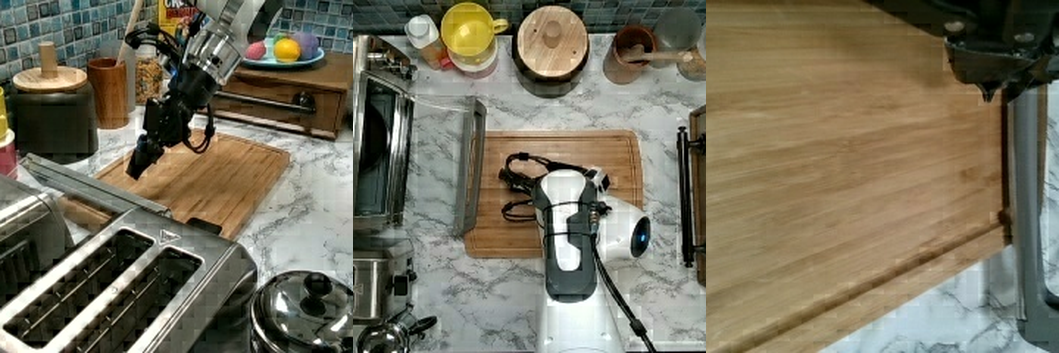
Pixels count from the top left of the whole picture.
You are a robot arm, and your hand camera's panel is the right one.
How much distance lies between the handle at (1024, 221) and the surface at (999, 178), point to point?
approximately 28 millimeters

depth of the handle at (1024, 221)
approximately 249 millimeters

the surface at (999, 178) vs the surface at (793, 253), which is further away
the surface at (999, 178)

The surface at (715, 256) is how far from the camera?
approximately 162 millimeters

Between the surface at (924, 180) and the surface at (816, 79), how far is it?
approximately 72 millimeters

